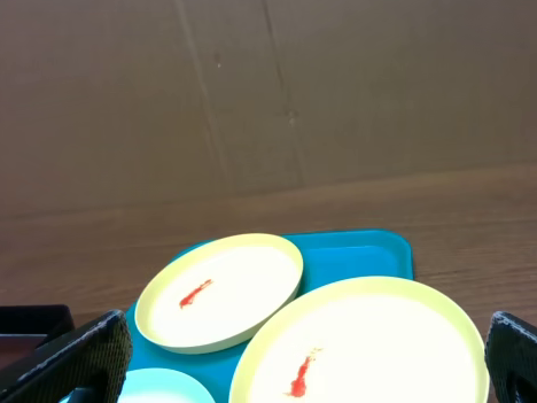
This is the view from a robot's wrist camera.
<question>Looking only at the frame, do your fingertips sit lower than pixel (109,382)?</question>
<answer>No.</answer>
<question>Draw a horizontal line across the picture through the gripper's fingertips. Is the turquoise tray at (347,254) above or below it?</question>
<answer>Above.</answer>
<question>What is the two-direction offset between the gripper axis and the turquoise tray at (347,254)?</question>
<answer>0.045 m right, 0.174 m down.</answer>
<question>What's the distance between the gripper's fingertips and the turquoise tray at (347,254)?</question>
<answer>0.348 m.</answer>
